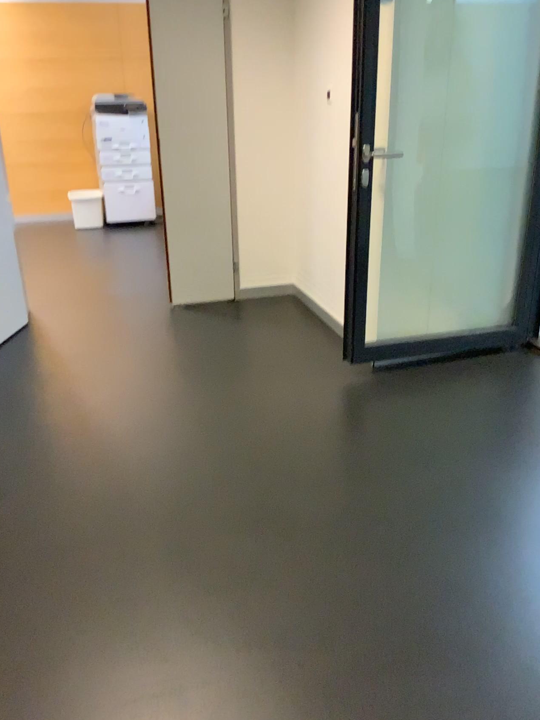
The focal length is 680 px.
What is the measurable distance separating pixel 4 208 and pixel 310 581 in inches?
112

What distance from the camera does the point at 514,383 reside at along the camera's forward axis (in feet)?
10.6

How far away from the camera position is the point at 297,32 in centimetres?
405

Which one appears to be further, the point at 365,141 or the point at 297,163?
the point at 297,163

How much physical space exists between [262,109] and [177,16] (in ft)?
2.37

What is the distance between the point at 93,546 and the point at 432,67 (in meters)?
2.41

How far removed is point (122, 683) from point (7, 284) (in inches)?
108

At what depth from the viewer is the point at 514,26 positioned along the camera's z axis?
2.96 m

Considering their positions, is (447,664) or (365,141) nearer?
(447,664)

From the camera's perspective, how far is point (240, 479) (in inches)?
101

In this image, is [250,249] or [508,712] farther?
[250,249]

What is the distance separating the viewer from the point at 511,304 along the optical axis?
11.4 feet

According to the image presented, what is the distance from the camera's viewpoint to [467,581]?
200 cm

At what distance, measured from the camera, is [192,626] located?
1.88 m

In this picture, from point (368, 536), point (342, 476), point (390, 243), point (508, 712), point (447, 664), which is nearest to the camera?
point (508, 712)

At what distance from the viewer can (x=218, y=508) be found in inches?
94.3

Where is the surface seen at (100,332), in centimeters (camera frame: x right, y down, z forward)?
(-103, -17, 412)

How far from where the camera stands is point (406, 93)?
298 centimetres

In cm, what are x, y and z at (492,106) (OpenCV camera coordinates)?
(102, -117, 310)

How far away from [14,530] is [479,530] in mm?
1562

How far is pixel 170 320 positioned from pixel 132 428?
1.47 meters

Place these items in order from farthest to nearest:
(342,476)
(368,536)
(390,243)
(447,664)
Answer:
(390,243)
(342,476)
(368,536)
(447,664)

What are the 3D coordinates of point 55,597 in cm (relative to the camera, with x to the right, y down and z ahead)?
(-63, 70, 201)
